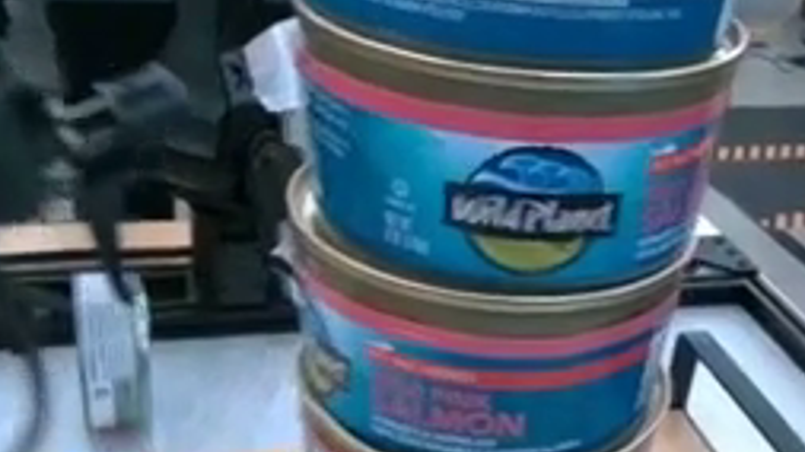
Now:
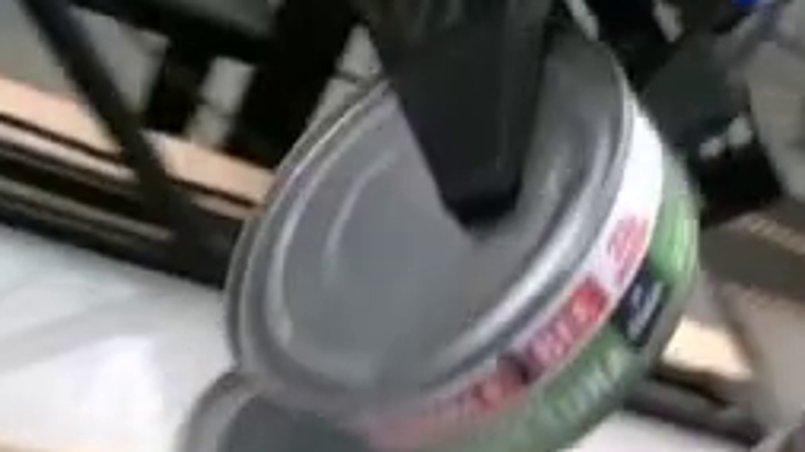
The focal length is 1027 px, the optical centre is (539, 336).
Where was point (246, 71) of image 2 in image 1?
hidden
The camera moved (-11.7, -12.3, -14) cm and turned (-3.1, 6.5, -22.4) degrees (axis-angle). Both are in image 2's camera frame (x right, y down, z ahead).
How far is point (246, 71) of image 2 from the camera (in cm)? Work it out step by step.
Same point in image 1: hidden, so can't triangulate
Depth by eye: about 96.4 cm
